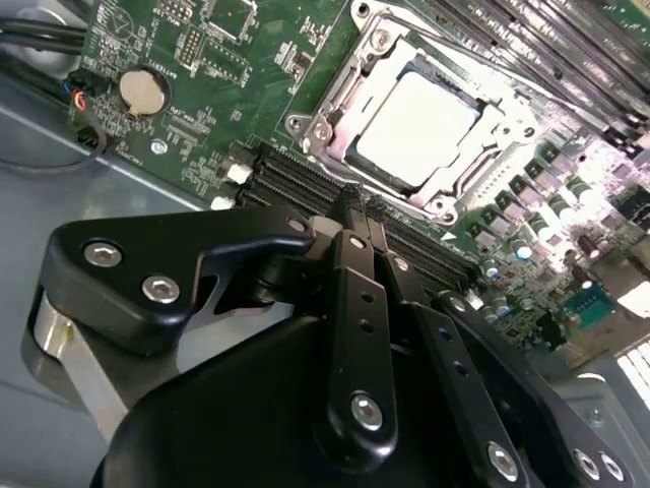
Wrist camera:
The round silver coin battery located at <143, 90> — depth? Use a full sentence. The camera is separated from the round silver coin battery located at <143, 90> by 7.0 inches.
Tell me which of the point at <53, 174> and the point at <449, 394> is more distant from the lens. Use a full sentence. Comparing the point at <449, 394> and the point at <53, 174>, the more distant object is the point at <53, 174>.
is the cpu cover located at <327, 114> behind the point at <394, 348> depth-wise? yes
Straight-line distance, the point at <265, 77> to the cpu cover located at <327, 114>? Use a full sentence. The cpu cover located at <327, 114> lies at a distance from the point at <265, 77> of about 1.3 inches.
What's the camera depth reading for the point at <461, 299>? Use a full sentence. The point at <461, 299> lies at roughly 4.8 inches from the camera.
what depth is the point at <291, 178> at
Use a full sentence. The camera's distance to the point at <291, 178> comes out to 8.0 inches.
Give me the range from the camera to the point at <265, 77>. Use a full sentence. In camera coordinates, the point at <265, 77> has a depth of 7.0 inches.
